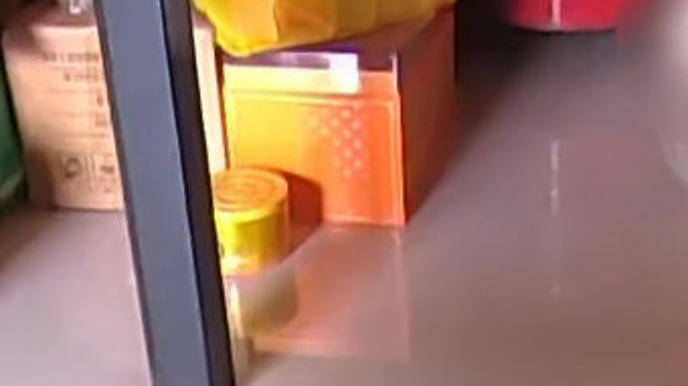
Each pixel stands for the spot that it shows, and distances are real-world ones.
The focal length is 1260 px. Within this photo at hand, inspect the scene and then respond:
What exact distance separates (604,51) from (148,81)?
1233mm

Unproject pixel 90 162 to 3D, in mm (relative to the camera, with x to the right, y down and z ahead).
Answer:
(-386, -46, 1905)

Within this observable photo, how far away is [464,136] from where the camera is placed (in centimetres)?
225.0

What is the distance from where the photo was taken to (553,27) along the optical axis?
2.356m

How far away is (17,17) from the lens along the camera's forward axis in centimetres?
179.4

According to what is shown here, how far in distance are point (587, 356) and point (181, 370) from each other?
0.902m

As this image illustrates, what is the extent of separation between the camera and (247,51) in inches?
70.82

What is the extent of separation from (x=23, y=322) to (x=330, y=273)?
1.536 ft

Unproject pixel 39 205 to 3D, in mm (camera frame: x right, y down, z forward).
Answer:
(-468, 19, 1926)

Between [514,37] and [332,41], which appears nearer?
[332,41]

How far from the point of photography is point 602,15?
7.763 ft

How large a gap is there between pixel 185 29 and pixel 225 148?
45.6 centimetres

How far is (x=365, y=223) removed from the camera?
1.907 metres

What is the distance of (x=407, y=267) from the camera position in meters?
1.914

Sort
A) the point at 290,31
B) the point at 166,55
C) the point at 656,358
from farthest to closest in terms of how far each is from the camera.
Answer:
the point at 656,358 > the point at 290,31 > the point at 166,55

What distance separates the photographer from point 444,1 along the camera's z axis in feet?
6.449

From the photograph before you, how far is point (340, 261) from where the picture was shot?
1.868 meters

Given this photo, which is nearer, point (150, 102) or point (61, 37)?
point (150, 102)

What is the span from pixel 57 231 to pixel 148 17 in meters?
0.724

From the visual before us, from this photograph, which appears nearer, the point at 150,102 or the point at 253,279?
the point at 150,102

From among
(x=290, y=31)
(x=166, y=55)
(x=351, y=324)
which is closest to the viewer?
(x=166, y=55)

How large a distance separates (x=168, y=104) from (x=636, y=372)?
1.147 metres

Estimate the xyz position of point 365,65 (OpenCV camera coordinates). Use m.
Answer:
(0.031, -0.189, 1.863)
